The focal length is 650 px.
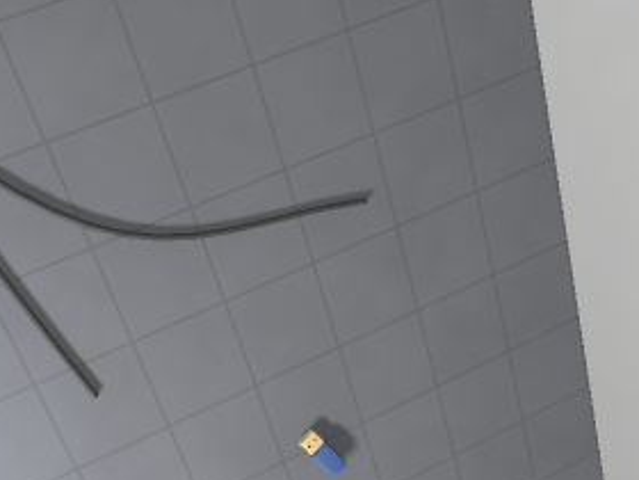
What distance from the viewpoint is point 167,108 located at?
344 millimetres

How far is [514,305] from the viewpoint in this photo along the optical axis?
1.519ft

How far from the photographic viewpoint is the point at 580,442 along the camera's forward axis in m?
0.51

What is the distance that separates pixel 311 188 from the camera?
38.6cm

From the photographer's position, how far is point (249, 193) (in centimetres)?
37.1

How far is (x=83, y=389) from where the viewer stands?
347 millimetres

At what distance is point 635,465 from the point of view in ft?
2.84

